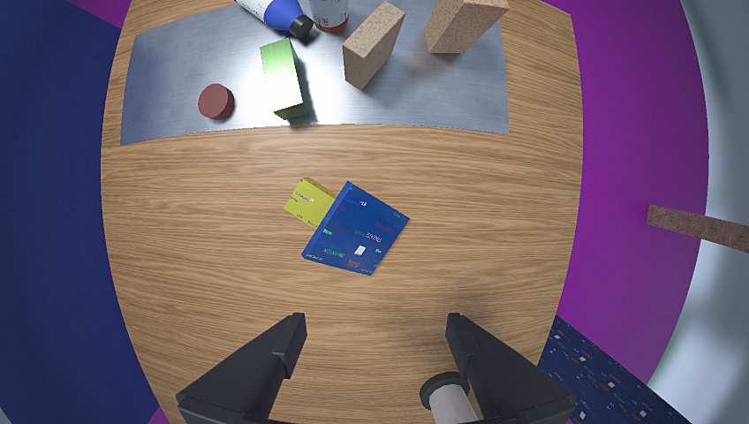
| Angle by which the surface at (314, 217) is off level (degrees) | 0 |
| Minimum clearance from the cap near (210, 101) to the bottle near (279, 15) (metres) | 0.10 |
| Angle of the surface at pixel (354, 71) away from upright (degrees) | 0 |
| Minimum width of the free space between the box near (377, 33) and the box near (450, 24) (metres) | 0.05 |
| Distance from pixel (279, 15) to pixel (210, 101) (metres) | 0.14 |
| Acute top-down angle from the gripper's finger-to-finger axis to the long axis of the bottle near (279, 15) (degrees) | 43 |
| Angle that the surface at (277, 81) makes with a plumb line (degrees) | 90 |
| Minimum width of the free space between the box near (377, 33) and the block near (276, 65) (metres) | 0.05 |
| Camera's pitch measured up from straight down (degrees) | 10 |
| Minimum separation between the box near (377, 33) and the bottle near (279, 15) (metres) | 0.08 |
